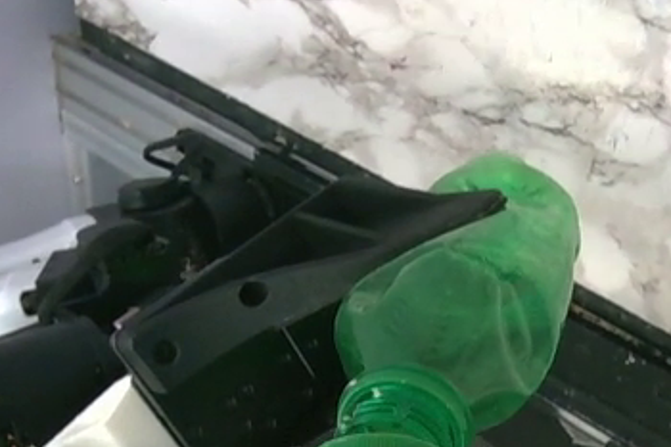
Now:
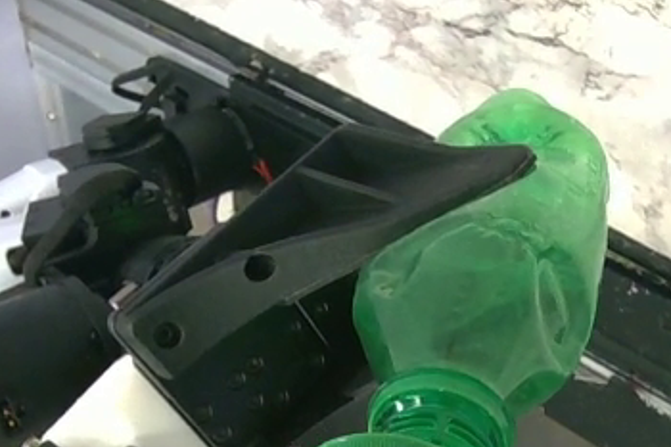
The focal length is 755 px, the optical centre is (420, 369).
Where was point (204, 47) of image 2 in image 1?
[232, 122]
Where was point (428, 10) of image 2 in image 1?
[448, 99]
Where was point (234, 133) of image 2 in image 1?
[257, 201]
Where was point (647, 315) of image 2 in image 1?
[643, 384]
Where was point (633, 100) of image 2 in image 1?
[634, 187]
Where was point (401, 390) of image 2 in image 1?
moved
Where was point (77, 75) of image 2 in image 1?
[106, 142]
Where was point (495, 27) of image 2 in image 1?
[510, 117]
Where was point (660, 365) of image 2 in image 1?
[654, 432]
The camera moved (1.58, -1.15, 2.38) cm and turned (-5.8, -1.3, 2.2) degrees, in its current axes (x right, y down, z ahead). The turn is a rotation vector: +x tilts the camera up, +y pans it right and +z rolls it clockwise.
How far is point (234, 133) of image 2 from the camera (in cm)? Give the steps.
In image 1: (257, 201)
Lens distortion: small
With the camera's turn undone = (257, 201) rotated by (5.8, 1.3, -2.2) degrees = (263, 126)
Parallax in x = 263 - 234 = 29 px
Pixels from centre = 263 - 420 = -157 px
Depth = (focal length × move right - pixels from centre × move ahead) / parallax = (755 × 1.58 - (-157) × 2.38) / 29 = (1192.9 - (-373.66)) / 29 = 1566.56 / 29 = 54.0 cm
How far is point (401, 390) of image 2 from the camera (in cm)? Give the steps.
In image 1: it moved, so can't triangulate
Depth by eye ≈ 16.3 cm
